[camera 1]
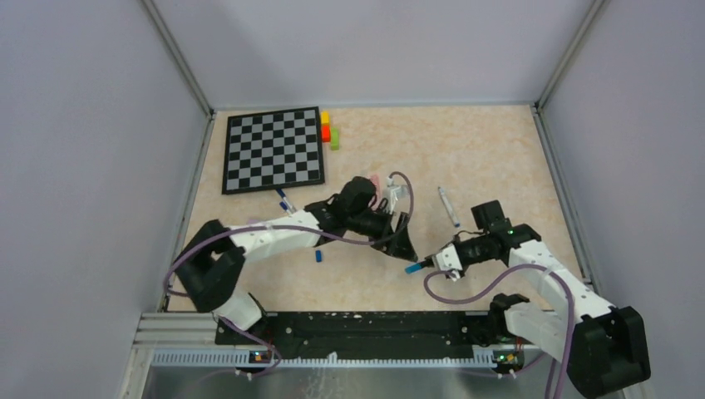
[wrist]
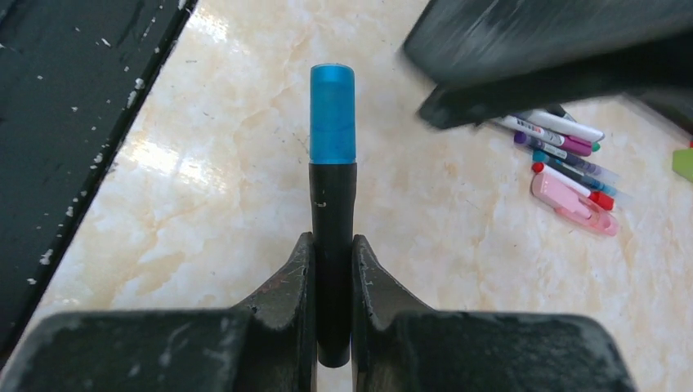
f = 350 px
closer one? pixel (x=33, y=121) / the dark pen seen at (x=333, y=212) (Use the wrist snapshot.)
The dark pen seen at (x=333, y=212).
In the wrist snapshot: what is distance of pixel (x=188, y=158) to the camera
Roughly 7.9 inches.
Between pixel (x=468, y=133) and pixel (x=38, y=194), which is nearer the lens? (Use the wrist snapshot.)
Pixel (x=38, y=194).
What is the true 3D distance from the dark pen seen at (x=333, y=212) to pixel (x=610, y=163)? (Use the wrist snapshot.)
Roughly 15.0 inches.
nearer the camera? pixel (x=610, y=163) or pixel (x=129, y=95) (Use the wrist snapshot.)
Pixel (x=129, y=95).
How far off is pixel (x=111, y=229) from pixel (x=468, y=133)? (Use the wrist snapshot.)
Roughly 10.1 inches.
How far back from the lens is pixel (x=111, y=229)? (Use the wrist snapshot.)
Roughly 7.2 inches.
